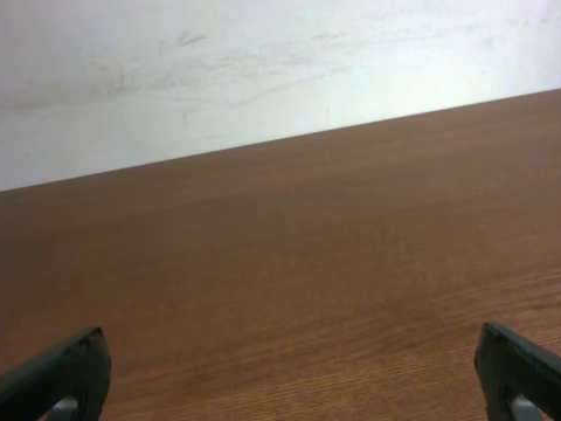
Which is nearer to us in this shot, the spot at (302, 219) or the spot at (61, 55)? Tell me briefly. Looks like the spot at (302, 219).
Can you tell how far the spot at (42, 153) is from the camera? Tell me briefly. It's about 23.5 inches away.
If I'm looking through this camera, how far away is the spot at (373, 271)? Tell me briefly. The depth is 13.5 inches.
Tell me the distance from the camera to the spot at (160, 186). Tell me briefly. It's roughly 21.6 inches from the lens.
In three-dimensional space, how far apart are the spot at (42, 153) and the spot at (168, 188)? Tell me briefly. They're about 8.9 inches apart.
